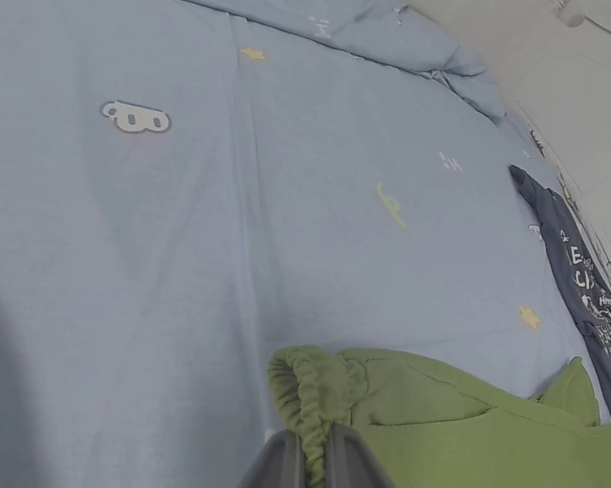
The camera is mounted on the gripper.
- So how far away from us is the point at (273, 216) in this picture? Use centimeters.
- about 23.1 centimeters
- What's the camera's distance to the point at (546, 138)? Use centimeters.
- about 91.5 centimeters
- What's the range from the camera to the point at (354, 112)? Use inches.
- about 15.0 inches
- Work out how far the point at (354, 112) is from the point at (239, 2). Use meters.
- about 0.236 meters
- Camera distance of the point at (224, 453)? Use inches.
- about 5.4 inches
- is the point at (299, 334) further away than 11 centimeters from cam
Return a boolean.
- true
